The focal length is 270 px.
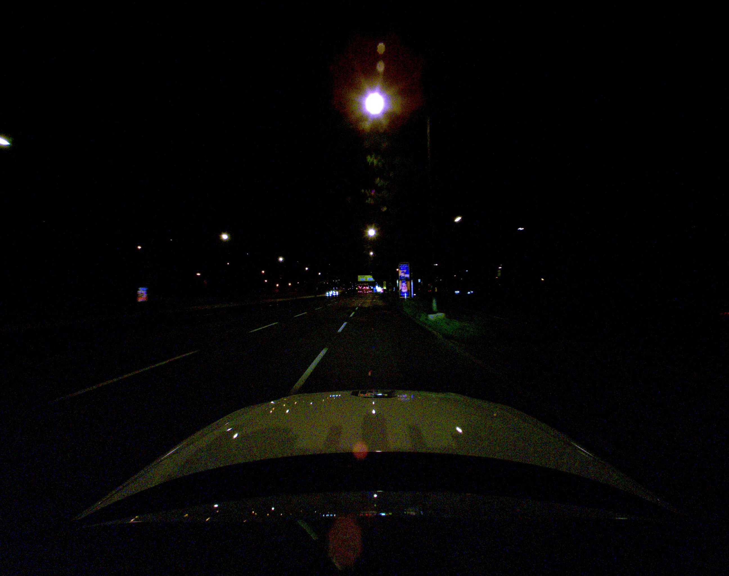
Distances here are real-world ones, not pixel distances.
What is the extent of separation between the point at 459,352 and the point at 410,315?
858 centimetres

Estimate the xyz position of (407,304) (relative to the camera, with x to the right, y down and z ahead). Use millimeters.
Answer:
(2839, 1353, 20269)

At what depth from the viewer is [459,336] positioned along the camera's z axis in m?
8.20

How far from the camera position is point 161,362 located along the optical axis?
5.62 m

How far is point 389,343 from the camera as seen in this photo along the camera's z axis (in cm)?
759

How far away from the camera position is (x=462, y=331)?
329 inches

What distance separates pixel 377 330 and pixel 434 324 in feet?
7.27

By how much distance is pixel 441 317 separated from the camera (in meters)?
9.77

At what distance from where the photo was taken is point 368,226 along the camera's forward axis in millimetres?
17683

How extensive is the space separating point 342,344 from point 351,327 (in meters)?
3.34

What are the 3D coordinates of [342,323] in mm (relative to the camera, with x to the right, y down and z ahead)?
(-1182, 1630, 12162)

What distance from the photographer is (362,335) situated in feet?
29.5

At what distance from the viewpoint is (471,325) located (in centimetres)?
879

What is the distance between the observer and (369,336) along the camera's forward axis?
878 cm

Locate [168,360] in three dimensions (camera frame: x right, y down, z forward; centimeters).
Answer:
(-427, 155, 578)

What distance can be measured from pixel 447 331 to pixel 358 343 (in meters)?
3.16
